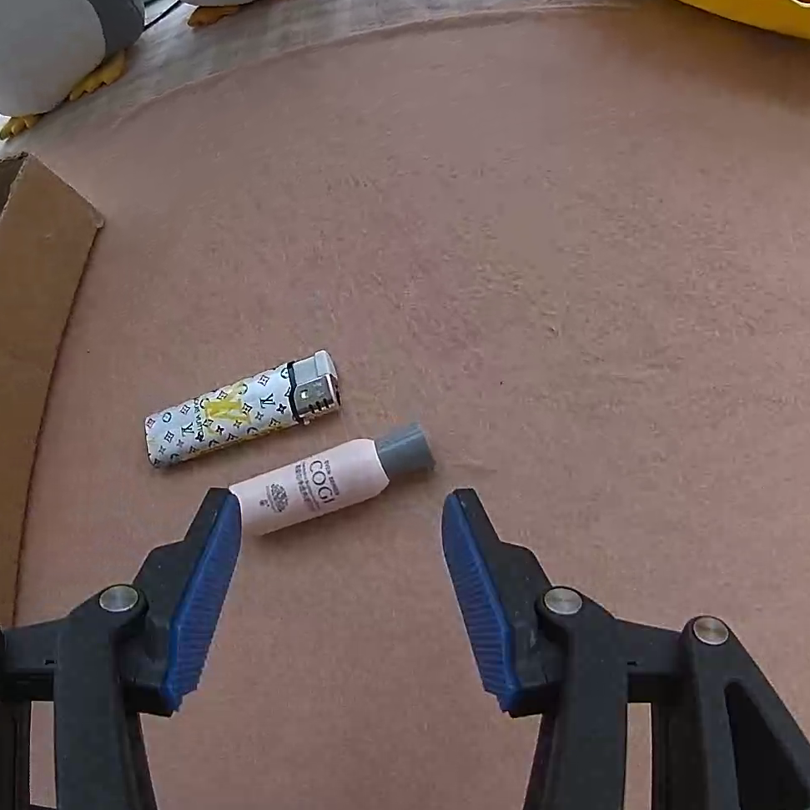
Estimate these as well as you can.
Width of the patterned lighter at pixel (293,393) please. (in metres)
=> 0.023 metres.
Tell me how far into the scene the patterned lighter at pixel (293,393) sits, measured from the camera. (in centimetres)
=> 18.5 centimetres.
